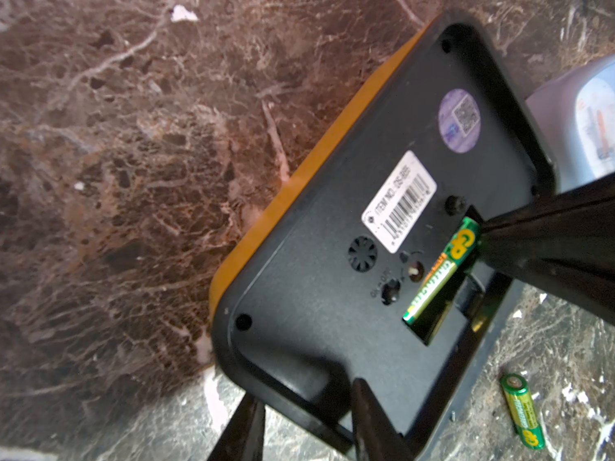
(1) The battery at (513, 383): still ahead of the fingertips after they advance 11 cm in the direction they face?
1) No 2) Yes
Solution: 1
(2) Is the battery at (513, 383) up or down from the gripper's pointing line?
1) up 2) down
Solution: 2
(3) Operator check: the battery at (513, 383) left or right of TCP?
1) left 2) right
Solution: 2
